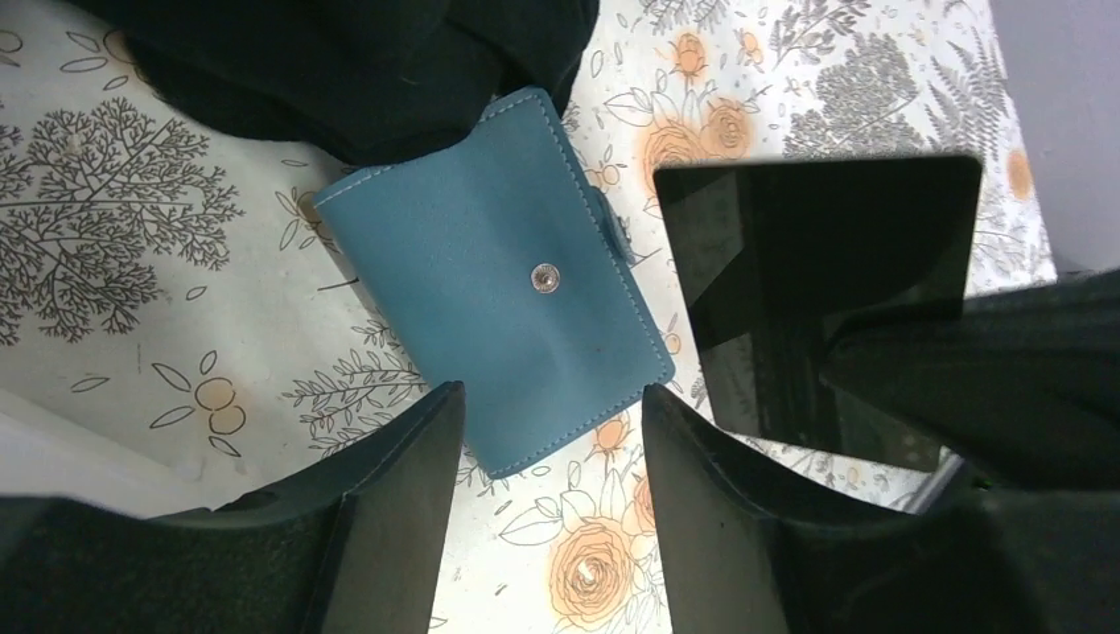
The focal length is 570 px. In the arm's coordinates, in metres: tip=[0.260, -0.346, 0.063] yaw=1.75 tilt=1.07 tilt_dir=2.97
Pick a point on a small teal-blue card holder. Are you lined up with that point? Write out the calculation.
Small teal-blue card holder: at (472, 227)
Where the gripper would land if lowered vertically: (499, 391)
Offset right in the picture ≈ -0.015 m
Offset up in the picture ≈ 0.047 m
Picture right, in the arm's axes = (cos(yaw), sin(yaw)) = (cos(1.75), sin(1.75)) = (-0.178, 0.984)
Picture up, in the arm's axes = (-sin(yaw), cos(yaw)) = (-0.984, -0.178)
Move = offset right × picture right + offset up × picture up = -0.015 × (-0.178, 0.984) + 0.047 × (-0.984, -0.178) = (-0.044, -0.023) m
Goal = tip + move = (0.260, -0.346) + (-0.044, -0.023) = (0.216, -0.369) m
Distance to move = √((-0.044)² + (-0.023)²) = 0.050 m
Lined up (within 0.02 m)? 0.050 ≥ 0.02, so no
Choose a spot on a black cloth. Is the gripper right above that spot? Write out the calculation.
Black cloth: at (367, 78)
Where the gripper would land if lowered vertically: (499, 391)
Offset right in the picture ≈ -0.051 m
Offset up in the picture ≈ 0.069 m
Picture right, in the arm's axes = (cos(yaw), sin(yaw)) = (cos(1.75), sin(1.75)) = (-0.178, 0.984)
Picture up, in the arm's axes = (-sin(yaw), cos(yaw)) = (-0.984, -0.178)
Move = offset right × picture right + offset up × picture up = -0.051 × (-0.178, 0.984) + 0.069 × (-0.984, -0.178) = (-0.059, -0.062) m
Goal = tip + move = (0.260, -0.346) + (-0.059, -0.062) = (0.201, -0.408) m
Distance to move = √((-0.059)² + (-0.062)²) = 0.086 m
Lined up (within 0.02 m)? 0.086 ≥ 0.02, so no
